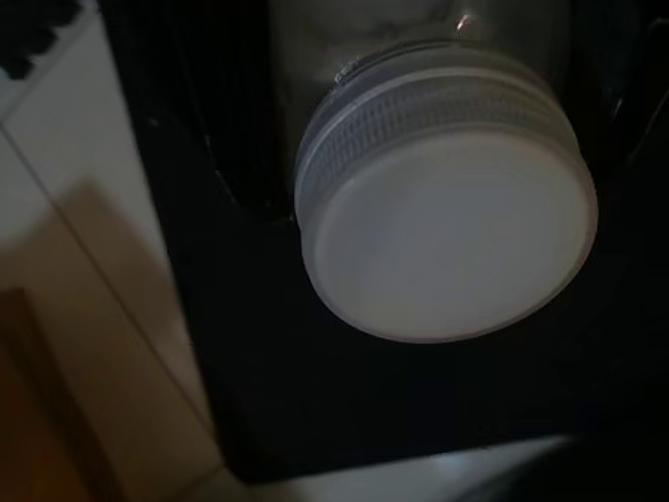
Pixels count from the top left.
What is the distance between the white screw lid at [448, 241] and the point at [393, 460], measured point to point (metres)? Roughly 0.718 metres.
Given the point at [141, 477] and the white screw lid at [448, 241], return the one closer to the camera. The white screw lid at [448, 241].
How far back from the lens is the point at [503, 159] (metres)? Roughly 0.062 metres.
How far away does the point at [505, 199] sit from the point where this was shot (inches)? Roughly 2.6 inches.
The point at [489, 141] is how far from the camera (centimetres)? Roughly 6.1 centimetres.
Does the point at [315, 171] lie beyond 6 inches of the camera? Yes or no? No.
